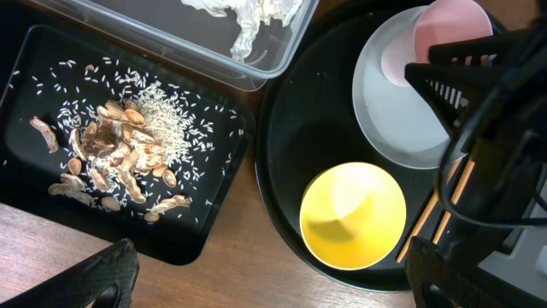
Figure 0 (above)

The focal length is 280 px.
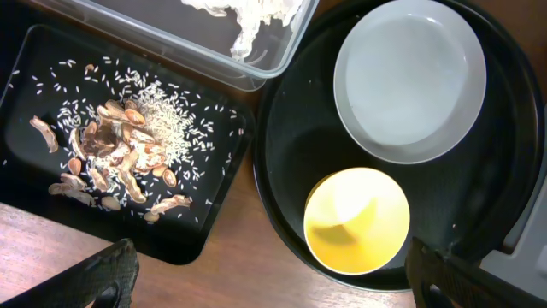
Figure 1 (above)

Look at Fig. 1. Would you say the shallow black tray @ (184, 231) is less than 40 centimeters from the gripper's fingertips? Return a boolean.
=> true
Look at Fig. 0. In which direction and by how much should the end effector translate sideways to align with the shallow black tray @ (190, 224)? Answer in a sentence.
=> Laterally, the shallow black tray @ (190, 224) lies away from the gripper tips by 9.9 centimeters left.
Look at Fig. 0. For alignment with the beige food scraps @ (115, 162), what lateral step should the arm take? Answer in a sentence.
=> In the left-right direction, the beige food scraps @ (115, 162) are displaced from the claw by 17.4 centimeters left.
